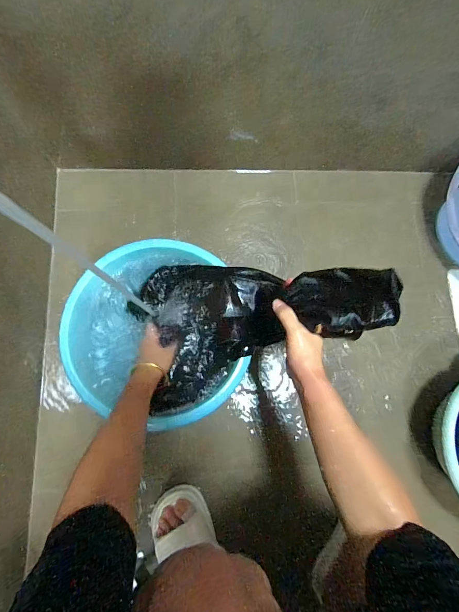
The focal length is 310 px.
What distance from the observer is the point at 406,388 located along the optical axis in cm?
69.4

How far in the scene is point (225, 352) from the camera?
1.866 feet

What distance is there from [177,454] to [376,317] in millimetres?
486

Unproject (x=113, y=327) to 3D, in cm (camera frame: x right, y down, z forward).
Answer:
(-23.1, 4.3, 62.1)

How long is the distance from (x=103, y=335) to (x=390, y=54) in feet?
2.74

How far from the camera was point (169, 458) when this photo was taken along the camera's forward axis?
2.108 feet

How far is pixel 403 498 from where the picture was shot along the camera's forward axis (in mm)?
345

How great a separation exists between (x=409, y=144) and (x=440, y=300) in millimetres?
387

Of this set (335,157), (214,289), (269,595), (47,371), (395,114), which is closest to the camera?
(269,595)

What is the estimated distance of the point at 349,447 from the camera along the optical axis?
38.1 centimetres

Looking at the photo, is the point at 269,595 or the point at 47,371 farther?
the point at 47,371

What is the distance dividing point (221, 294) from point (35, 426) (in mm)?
460

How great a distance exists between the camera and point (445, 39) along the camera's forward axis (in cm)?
60.9

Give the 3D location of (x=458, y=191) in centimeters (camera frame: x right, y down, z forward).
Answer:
(50.1, -25.0, 68.4)

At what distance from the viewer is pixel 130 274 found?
0.61 metres

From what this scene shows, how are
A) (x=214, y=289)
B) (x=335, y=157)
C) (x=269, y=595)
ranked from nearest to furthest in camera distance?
1. (x=269, y=595)
2. (x=214, y=289)
3. (x=335, y=157)

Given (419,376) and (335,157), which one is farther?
(335,157)

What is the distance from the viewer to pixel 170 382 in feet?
1.79

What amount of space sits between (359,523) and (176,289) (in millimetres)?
444

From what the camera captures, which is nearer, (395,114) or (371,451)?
(371,451)

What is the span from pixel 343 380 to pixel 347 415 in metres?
0.31

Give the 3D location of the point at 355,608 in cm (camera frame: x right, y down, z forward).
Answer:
(12.8, 30.8, 32.0)

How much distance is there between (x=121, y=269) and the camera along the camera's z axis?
60.5 centimetres
